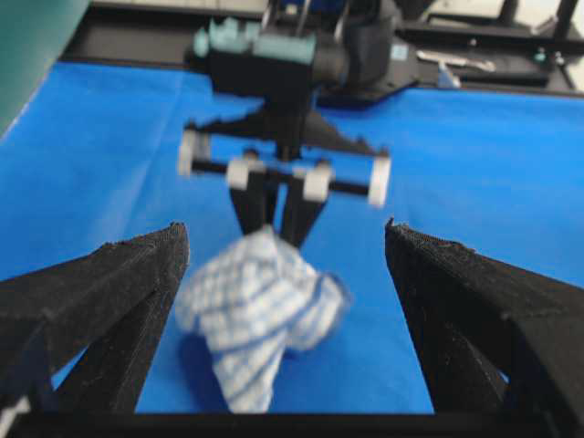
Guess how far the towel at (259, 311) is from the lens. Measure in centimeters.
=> 36.8 centimeters.
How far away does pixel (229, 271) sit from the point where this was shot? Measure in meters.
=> About 0.388 meters.
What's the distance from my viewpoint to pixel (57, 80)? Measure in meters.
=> That's 0.741 meters.
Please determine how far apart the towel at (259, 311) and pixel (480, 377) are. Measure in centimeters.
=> About 25.0 centimeters apart.
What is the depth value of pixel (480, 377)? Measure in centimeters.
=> The camera is 12.6 centimeters from pixel (480, 377).
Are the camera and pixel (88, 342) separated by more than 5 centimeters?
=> yep
